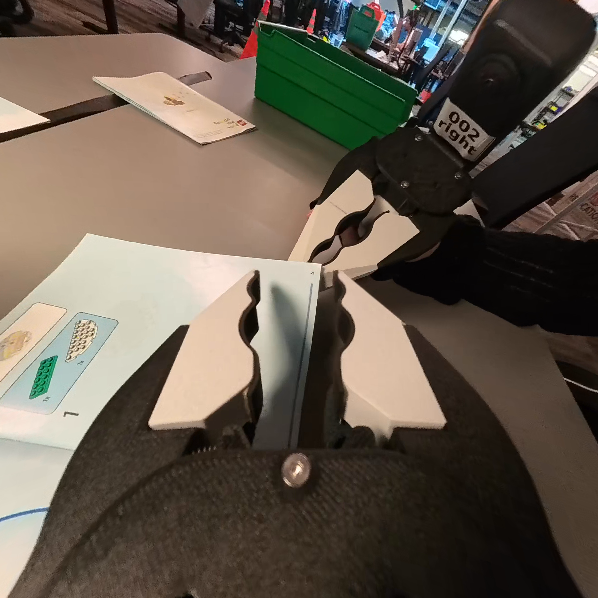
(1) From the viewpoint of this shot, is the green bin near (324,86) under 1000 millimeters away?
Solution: Yes
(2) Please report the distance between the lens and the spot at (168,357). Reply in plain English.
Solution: The z-distance from the camera to the spot at (168,357) is 80 millimeters.
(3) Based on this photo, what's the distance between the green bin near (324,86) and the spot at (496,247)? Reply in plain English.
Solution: The actual distance between the green bin near (324,86) and the spot at (496,247) is close to 385 millimeters.
